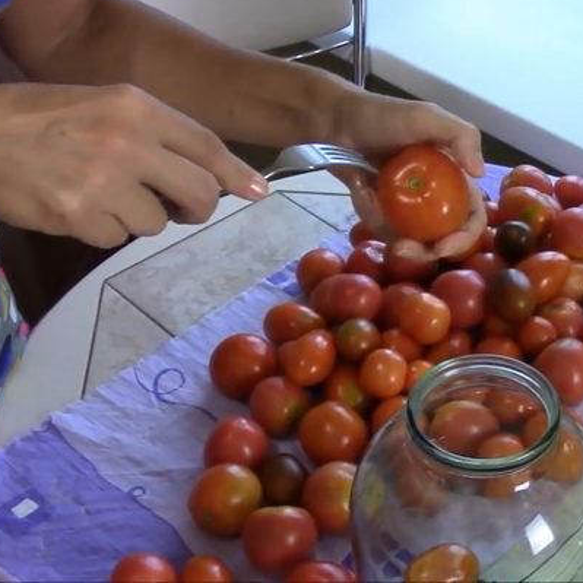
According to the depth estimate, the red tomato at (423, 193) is 48.4 in from the camera.
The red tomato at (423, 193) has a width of 2.8 in.
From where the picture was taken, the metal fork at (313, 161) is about 45.8 in away.
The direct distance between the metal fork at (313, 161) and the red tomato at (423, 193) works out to 4.0 in.
